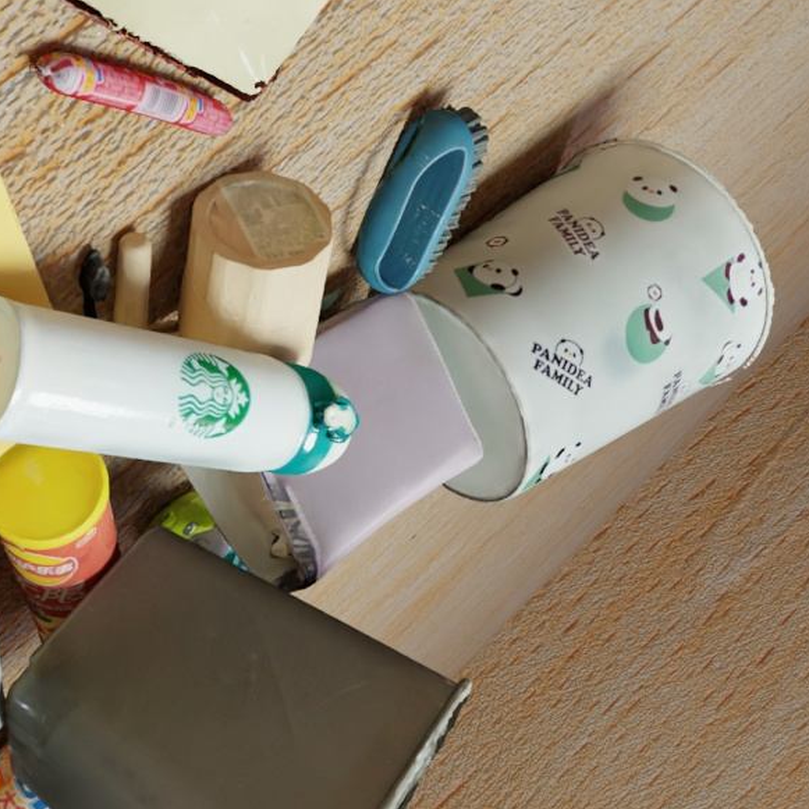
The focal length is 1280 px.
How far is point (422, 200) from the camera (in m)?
0.828
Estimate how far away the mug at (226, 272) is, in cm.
72.3
